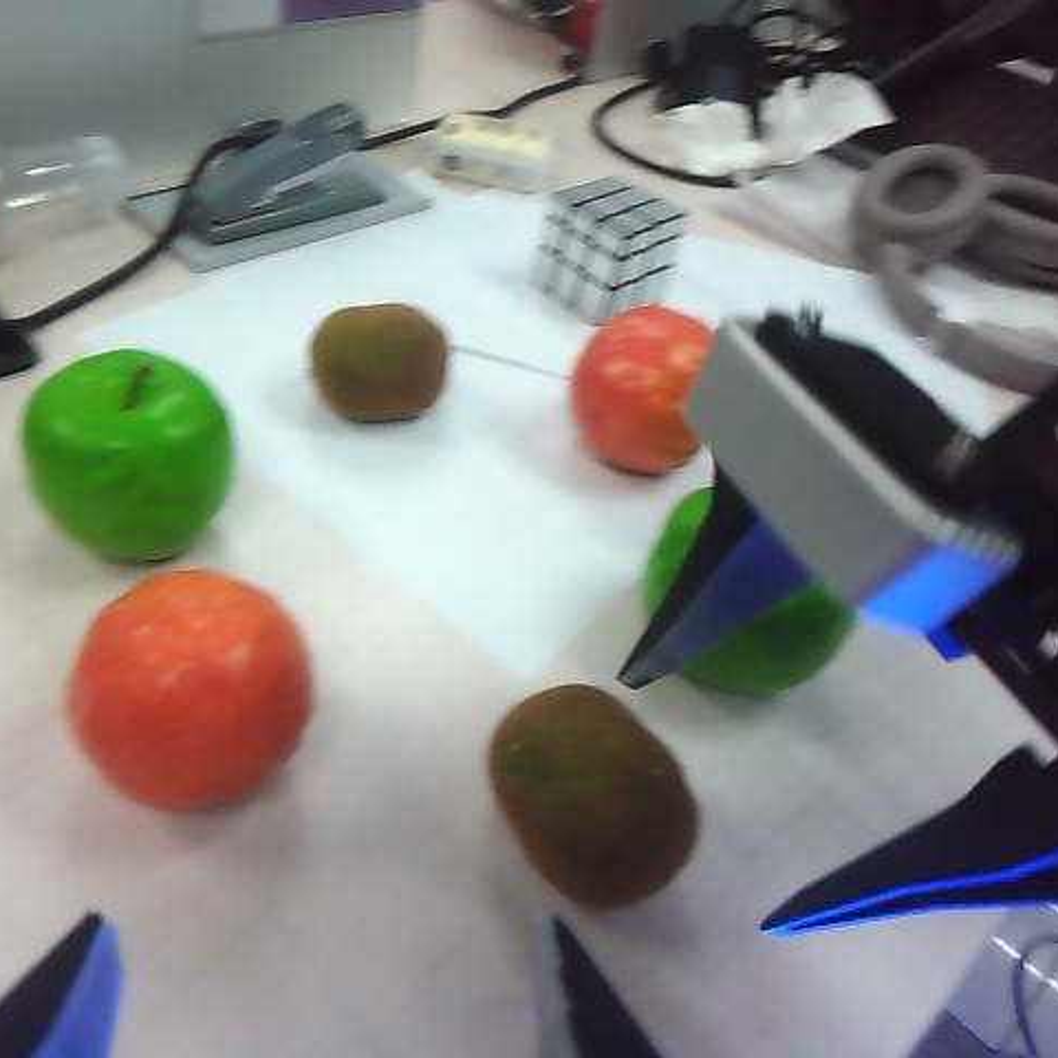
**Confirm or deny: the kiwi near (589, 787) is wider than 4 inches.**
No.

**What's the 3D distance the green apple near (128, 450) to the kiwi near (589, 787)? Measure in inches.**
7.8 inches.

**How far away does the kiwi near (589, 787) sit from the point where this was shot? Measure in inches.**
11.9 inches.

